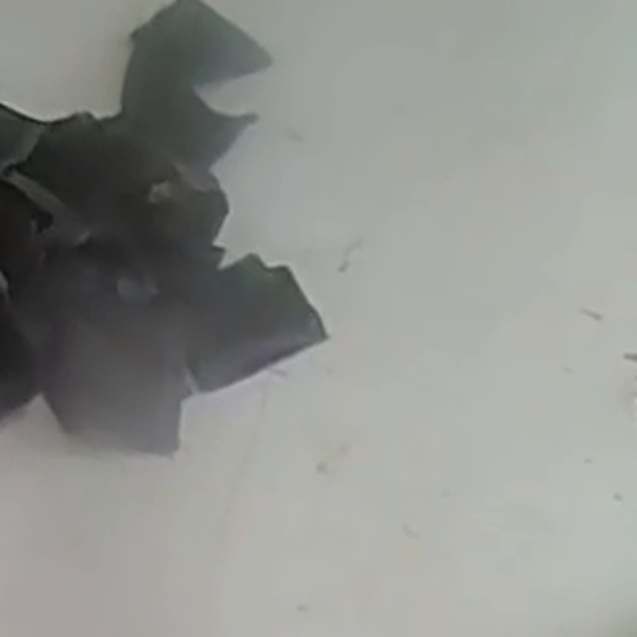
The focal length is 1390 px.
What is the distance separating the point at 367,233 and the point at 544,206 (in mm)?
74

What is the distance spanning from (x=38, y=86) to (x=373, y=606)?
0.286 m

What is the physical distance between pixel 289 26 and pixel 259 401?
20.6 centimetres

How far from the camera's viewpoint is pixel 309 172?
57.3 centimetres

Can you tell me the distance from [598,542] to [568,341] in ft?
0.289

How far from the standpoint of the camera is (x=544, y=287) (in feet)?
1.796

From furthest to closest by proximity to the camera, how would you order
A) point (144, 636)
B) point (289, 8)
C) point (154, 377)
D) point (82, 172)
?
point (289, 8)
point (82, 172)
point (154, 377)
point (144, 636)

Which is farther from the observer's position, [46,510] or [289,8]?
[289,8]

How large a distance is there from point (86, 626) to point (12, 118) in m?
0.235

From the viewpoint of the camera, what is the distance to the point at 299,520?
475 millimetres

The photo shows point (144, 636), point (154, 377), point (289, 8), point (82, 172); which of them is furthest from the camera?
point (289, 8)

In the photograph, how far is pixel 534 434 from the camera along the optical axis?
1.654 feet

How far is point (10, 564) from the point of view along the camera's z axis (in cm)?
46.0

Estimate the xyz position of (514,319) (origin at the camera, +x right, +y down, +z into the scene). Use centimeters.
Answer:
(7.4, 0.1, 53.7)

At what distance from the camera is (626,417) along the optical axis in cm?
51.0

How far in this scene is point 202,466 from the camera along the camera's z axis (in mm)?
487

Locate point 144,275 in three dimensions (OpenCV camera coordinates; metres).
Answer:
(-0.066, -0.016, 0.527)

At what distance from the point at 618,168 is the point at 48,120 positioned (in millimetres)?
235

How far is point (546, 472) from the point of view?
0.494 meters

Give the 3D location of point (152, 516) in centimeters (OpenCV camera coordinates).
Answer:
(-5.7, 6.8, 47.4)

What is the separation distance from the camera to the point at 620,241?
0.563 m

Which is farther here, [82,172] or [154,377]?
[82,172]

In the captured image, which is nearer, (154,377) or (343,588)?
(343,588)
